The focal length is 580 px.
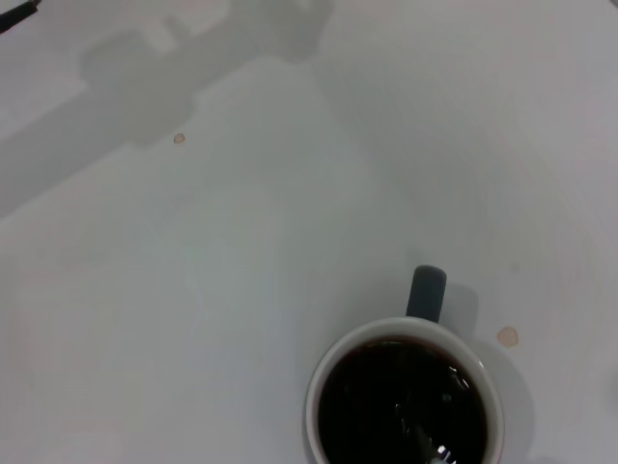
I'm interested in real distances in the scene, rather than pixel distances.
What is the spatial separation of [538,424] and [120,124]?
0.327 metres

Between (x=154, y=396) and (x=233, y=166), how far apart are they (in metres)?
0.154

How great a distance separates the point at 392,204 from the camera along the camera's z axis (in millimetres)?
373

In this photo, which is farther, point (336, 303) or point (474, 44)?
point (474, 44)

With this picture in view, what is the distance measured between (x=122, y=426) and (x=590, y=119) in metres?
0.346

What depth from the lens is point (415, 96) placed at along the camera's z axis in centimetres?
40.5

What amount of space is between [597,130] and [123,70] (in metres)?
0.332

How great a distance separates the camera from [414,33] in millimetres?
428

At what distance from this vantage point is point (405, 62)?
1.372 ft

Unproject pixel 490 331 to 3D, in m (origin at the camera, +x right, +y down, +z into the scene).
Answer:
(0.099, 0.056, 0.335)

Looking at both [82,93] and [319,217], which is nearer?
[319,217]

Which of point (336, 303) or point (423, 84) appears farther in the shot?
point (423, 84)

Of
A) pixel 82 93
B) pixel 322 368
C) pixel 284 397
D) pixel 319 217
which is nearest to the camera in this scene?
pixel 322 368

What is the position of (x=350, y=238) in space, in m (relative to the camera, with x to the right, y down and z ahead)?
(0.022, 0.003, 0.365)

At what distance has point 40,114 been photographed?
1.382ft

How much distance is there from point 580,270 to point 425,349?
0.436 feet

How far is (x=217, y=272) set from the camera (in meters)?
0.362

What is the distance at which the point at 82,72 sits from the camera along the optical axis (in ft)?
1.425

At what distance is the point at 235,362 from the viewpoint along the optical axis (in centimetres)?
33.8

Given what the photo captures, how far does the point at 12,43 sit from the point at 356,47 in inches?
10.34

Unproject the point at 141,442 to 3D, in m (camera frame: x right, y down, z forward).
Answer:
(-0.095, 0.115, 0.324)

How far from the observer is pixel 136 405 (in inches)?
13.07

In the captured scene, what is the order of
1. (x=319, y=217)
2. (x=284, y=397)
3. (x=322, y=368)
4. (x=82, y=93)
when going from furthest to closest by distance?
(x=82, y=93) → (x=319, y=217) → (x=284, y=397) → (x=322, y=368)
